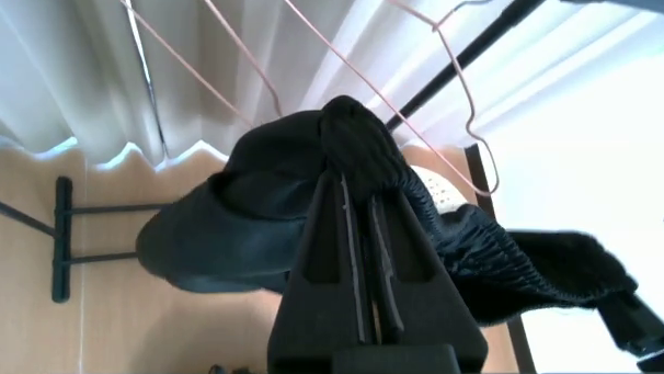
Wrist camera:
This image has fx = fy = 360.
Input: In three-dimensional space, how far apart are the spot at (508, 221) and the spot at (604, 31)? No need to be exact.
Output: around 0.9 m
Input: Let me know the depth of the spot at (461, 132). No need to be exact.
Output: around 1.7 m
Input: From this vantage point, how far off is the spot at (47, 194)? No need to be exact.
Output: around 1.2 m
Input: The spot at (180, 88) or the spot at (508, 221), which one's closer?
Output: the spot at (180, 88)
Input: Estimate depth: the spot at (176, 162). No need to be exact.
Output: around 1.4 m
Input: Distance of the spot at (226, 138) from the lens? No need to be exact.
Output: around 1.3 m
Input: Depth of the spot at (604, 31) from the viewer? No need to be exact.
Output: around 1.1 m
